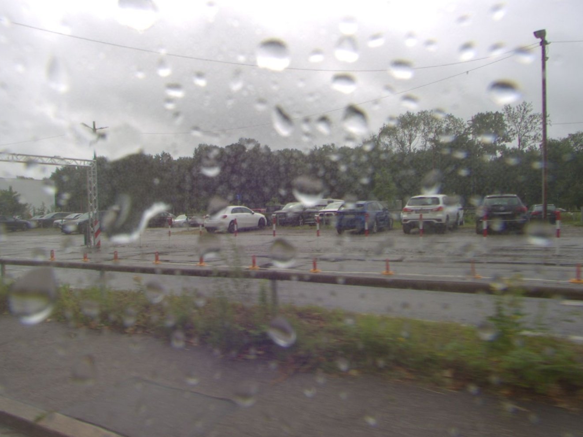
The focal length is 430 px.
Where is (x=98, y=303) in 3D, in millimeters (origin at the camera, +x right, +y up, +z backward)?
(-2684, -1135, -5755)

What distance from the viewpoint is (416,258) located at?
37.4ft

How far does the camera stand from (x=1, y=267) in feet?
24.3

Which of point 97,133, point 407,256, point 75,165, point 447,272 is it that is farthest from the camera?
point 97,133

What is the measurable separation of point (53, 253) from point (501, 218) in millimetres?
16013

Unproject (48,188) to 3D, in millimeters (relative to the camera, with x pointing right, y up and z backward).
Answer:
(-44824, 5409, -75705)

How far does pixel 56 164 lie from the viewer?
15.7m

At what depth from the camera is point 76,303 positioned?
6.23 metres

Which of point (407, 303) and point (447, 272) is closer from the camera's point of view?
point (407, 303)

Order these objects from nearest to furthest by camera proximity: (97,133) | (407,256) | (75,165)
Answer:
(407,256), (75,165), (97,133)

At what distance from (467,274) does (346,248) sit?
593 centimetres

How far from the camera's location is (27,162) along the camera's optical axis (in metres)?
14.6

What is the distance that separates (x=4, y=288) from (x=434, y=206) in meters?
15.8

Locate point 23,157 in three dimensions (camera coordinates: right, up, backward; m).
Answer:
(-9.46, 2.08, -14.40)

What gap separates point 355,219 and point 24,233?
84.9 ft

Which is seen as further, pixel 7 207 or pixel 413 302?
pixel 7 207

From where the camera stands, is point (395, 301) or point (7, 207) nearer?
point (395, 301)

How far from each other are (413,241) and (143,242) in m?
11.2

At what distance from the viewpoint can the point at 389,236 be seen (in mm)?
18333

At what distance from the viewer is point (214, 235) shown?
72.3 feet

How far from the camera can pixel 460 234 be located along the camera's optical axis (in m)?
18.6

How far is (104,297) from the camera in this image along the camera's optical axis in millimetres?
5838

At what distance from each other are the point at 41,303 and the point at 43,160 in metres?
11.0
